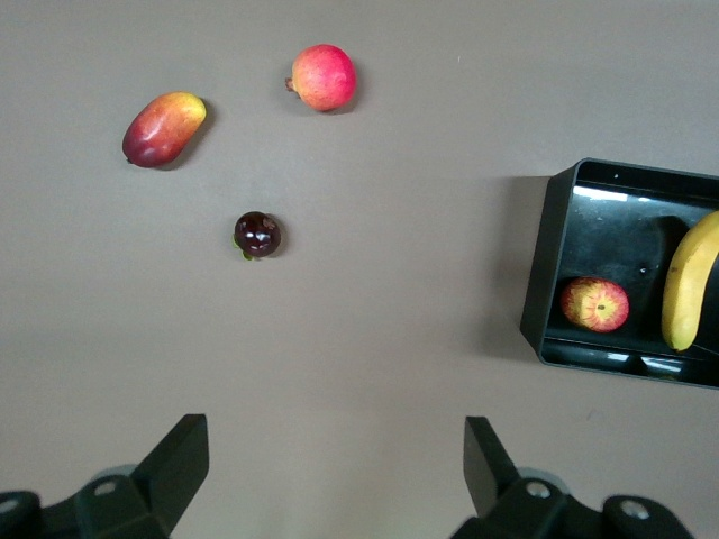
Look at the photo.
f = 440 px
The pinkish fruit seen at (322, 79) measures 0.079 metres across.
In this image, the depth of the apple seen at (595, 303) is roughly 0.535 metres.
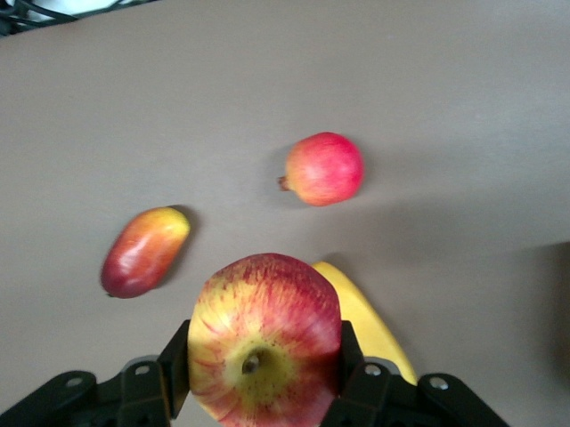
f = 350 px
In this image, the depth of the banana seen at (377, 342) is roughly 0.367 metres.
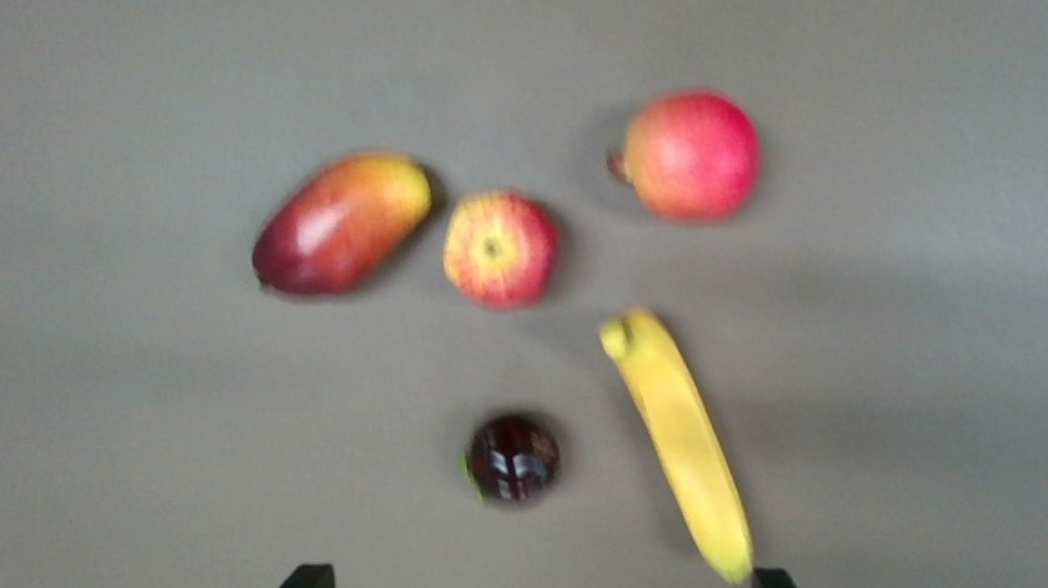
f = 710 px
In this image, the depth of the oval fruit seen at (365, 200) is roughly 0.418 metres.
